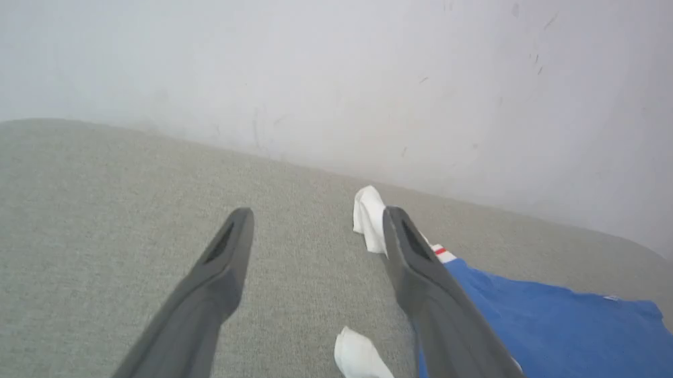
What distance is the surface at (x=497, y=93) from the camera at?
0.545 m.
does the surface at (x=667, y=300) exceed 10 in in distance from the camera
Yes.
